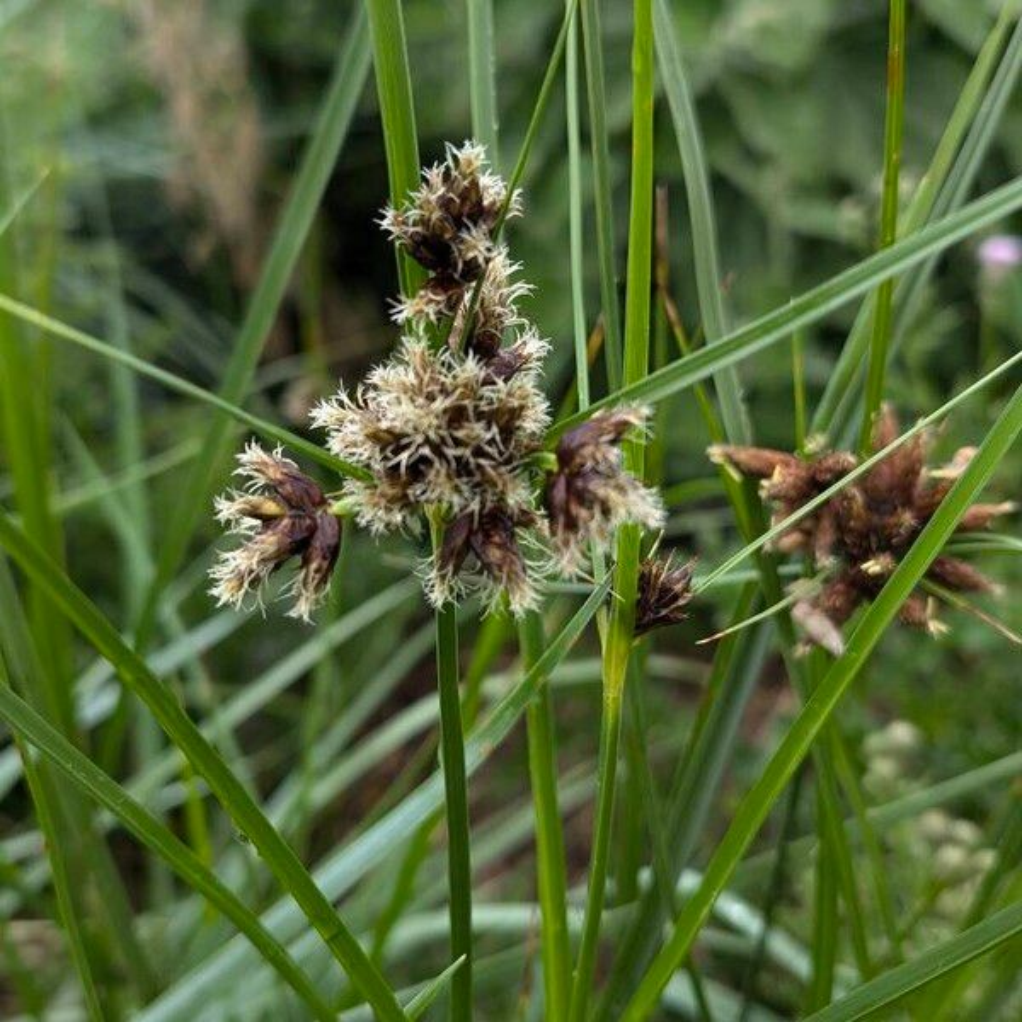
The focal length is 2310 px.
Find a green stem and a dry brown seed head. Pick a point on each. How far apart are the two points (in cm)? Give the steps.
Green stem: pixel (457, 806), depth ≈ 29.4 cm
Dry brown seed head: pixel (661, 593), depth ≈ 29.8 cm
Difference in the image plane ≈ 3.8 cm
Depth difference = 29.8 − 29.4 = 0.4 cm
Straight-line distance = √(difference in the image plane² + depth difference²) = √(3.8² + 0.4²) = 3.8 cm
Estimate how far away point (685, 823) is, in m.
0.357
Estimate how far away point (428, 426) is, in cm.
26.7
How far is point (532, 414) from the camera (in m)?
0.272
